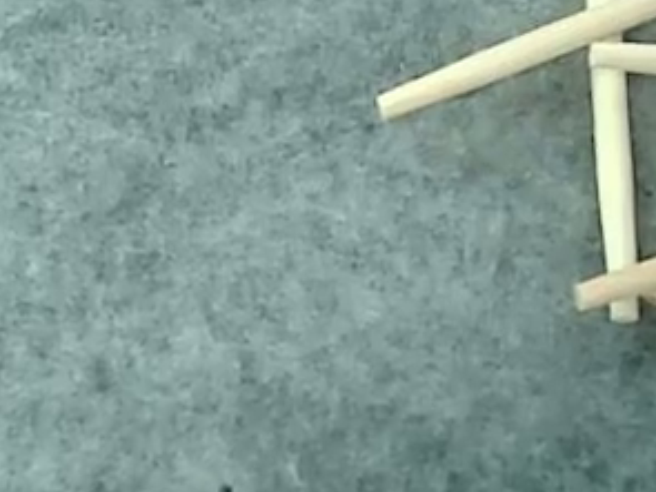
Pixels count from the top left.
need distance the spot at column 370, row 45 to the spot at column 445, row 41
Report lengths in m. Tell me briefly.
Answer: Best guess: 0.012 meters.
need distance the spot at column 163, row 392 to the spot at column 610, row 268
Report lengths in m. Tell me briefly.
Answer: Best guess: 0.067 meters.
need distance the spot at column 58, row 156 to the spot at column 430, row 390
Report lengths in m. Tell me briefly.
Answer: Best guess: 0.070 meters.
For the spot at column 1, row 128 and the spot at column 610, row 268, how much farther from the camera is the first in m? Tell me briefly.
Answer: 0.024 meters, approximately.
Camera-to-spot at column 163, row 392 range in m? Answer in a sentence.
Answer: The camera is 0.148 meters from the spot at column 163, row 392.
From the camera, how far is the spot at column 430, row 390 in m? Tell me briefly.
Answer: Estimated at 0.143 meters.
